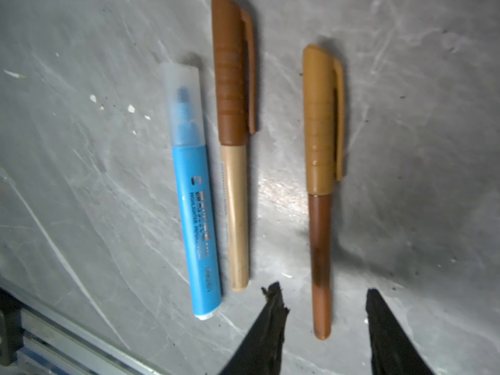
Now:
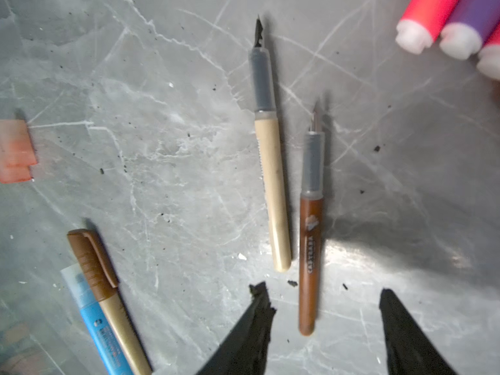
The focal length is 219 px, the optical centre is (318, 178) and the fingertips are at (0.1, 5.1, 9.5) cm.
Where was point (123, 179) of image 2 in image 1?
out of view
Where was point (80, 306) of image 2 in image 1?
[176, 142]
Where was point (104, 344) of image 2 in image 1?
[194, 217]
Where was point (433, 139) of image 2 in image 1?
out of view
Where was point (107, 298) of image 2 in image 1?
[236, 147]
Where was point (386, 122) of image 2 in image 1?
out of view
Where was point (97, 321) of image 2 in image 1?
[194, 179]
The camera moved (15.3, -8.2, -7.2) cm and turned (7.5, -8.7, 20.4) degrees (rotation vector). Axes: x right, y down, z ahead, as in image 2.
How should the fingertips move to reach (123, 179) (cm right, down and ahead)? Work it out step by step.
Match in image 1: out of view, so can't triangulate
Depth: about 16.2 cm
Right of the camera: about -14.6 cm
Down from the camera: about 0.1 cm
From the fingertips = (right, down, depth) - fingertips = (-14.6, 0.1, 16.2) - (0.1, 5.1, 9.5) = (-14.7, -5.0, 6.7) cm
Between the fingers? no
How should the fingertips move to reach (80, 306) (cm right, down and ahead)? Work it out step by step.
Match in image 1: (176, 142)
Lens distortion: small
With the camera's turn undone = (176, 142) rotated by (-7.5, 8.7, -20.4) degrees = (220, 214)
Parallax in x = 220 - 80 = 140 px
Pixels from centre = 220 - 318 = -98 px
Depth = (focal length * move right - pixels from centre * move ahead) / parallax = (219 * 15.3 - (-98) * (-7.2)) / 140 = (3350.7 - 705.6) / 140 = 2645.1 / 140 = 18.9 cm
Right of the camera: about -20.7 cm
Down from the camera: about 10.3 cm
From the fingertips = (right, down, depth) - fingertips = (-20.7, 10.3, 18.9) - (0.1, 5.1, 9.5) = (-20.8, 5.2, 9.4) cm
Between the fingers? no
